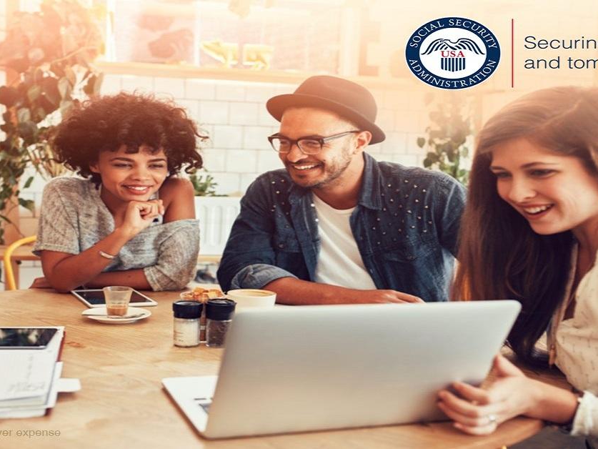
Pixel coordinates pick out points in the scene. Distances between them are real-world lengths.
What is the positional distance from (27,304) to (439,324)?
1.33m

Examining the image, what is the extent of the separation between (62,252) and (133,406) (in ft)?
4.00

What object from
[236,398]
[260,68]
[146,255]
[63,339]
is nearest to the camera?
[236,398]

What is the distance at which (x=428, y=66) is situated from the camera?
323 cm

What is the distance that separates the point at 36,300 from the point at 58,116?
6.33ft

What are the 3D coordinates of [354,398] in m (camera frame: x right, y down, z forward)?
(0.08, 0.26, 1.17)

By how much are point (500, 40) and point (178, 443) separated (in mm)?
3898

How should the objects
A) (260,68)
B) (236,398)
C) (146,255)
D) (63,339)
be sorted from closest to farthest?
(236,398) → (63,339) → (146,255) → (260,68)

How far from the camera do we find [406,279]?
8.34 ft

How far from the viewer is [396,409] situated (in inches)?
47.9

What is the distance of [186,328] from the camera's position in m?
1.65

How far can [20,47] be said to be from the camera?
130 inches

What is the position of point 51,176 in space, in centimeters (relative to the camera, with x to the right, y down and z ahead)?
(-115, -22, 357)

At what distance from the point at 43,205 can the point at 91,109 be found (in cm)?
39

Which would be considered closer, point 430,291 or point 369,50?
point 430,291

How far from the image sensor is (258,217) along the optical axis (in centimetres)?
258

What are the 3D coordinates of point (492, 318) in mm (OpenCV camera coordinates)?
(284, 138, 1151)

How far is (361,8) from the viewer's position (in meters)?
4.27

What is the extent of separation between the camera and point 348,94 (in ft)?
8.44

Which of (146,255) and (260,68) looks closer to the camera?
(146,255)

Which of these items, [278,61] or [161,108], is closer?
[161,108]

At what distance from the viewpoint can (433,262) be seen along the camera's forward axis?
8.43 feet

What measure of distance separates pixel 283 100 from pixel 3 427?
63.8 inches
